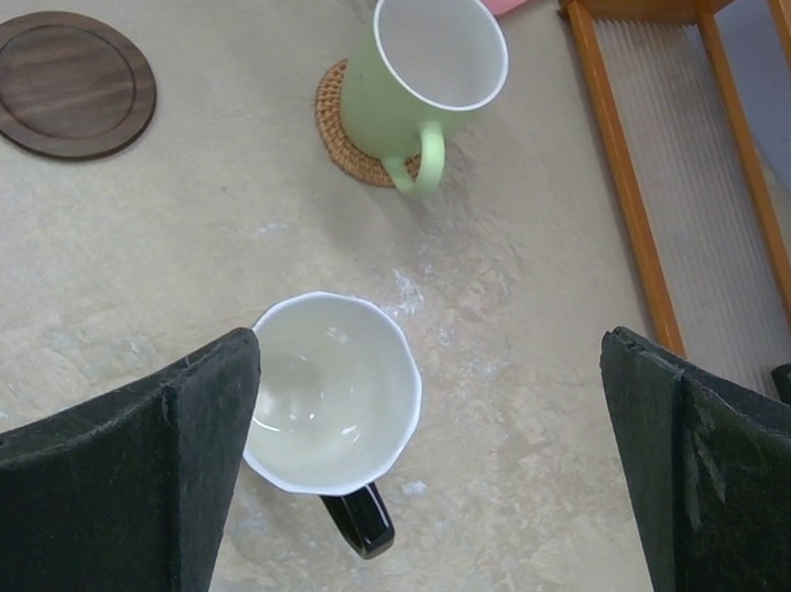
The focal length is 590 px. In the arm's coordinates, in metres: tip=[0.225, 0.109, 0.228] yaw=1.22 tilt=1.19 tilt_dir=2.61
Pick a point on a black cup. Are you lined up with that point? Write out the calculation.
Black cup: at (333, 391)
Spot straight below the gripper: (288, 392)
Gap right in the image: about 0.021 m
Gap up in the image: about 0.000 m
Image right, in the arm's axes = (cos(yaw), sin(yaw)) = (cos(1.22), sin(1.22)) = (0.344, 0.939)
Image up, in the arm's axes = (-sin(yaw), cos(yaw)) = (-0.939, 0.344)
Move = gap right * image right + gap up * image up = 0.021 * (0.344, 0.939) + 0.000 * (-0.939, 0.344) = (0.007, 0.020) m
New position = tip + move = (0.225, 0.109) + (0.007, 0.020) = (0.232, 0.129) m
Distance to move = sqrt(0.007^2 + 0.020^2) = 0.021 m
Lined up (within 0.02 m)? 0.021 >= 0.02, so no
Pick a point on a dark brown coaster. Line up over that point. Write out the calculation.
Dark brown coaster: at (62, 82)
Spot straight below the gripper: (288, 392)
Gap right in the image: about -0.137 m
Gap up in the image: about 0.169 m
Image right, in the arm's axes = (cos(yaw), sin(yaw)) = (cos(1.22), sin(1.22)) = (0.344, 0.939)
Image up, in the arm's axes = (-sin(yaw), cos(yaw)) = (-0.939, 0.344)
Move = gap right * image right + gap up * image up = -0.137 * (0.344, 0.939) + 0.169 * (-0.939, 0.344) = (-0.206, -0.071) m
New position = tip + move = (0.225, 0.109) + (-0.206, -0.071) = (0.019, 0.038) m
Distance to move = sqrt((-0.206)^2 + (-0.071)^2) = 0.218 m
Lined up before moving (within 0.02 m)? 0.218 >= 0.02, so no
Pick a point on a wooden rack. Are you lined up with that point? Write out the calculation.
Wooden rack: at (662, 203)
Spot straight below the gripper: (288, 392)
Gap right in the image: about 0.319 m
Gap up in the image: about 0.174 m
Image right, in the arm's axes = (cos(yaw), sin(yaw)) = (cos(1.22), sin(1.22)) = (0.344, 0.939)
Image up, in the arm's axes = (-sin(yaw), cos(yaw)) = (-0.939, 0.344)
Move = gap right * image right + gap up * image up = 0.319 * (0.344, 0.939) + 0.174 * (-0.939, 0.344) = (-0.054, 0.359) m
New position = tip + move = (0.225, 0.109) + (-0.054, 0.359) = (0.171, 0.468) m
Distance to move = sqrt((-0.054)^2 + 0.359^2) = 0.363 m
Lined up (within 0.02 m)? 0.363 >= 0.02, so no
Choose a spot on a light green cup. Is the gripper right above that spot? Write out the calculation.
Light green cup: at (427, 62)
Spot straight below the gripper: (288, 392)
Gap right in the image: about 0.065 m
Gap up in the image: about 0.202 m
Image right, in the arm's axes = (cos(yaw), sin(yaw)) = (cos(1.22), sin(1.22)) = (0.344, 0.939)
Image up, in the arm's axes = (-sin(yaw), cos(yaw)) = (-0.939, 0.344)
Move = gap right * image right + gap up * image up = 0.065 * (0.344, 0.939) + 0.202 * (-0.939, 0.344) = (-0.167, 0.131) m
New position = tip + move = (0.225, 0.109) + (-0.167, 0.131) = (0.058, 0.240) m
Distance to move = sqrt((-0.167)^2 + 0.131^2) = 0.212 m
Lined up (within 0.02 m)? 0.212 >= 0.02, so no
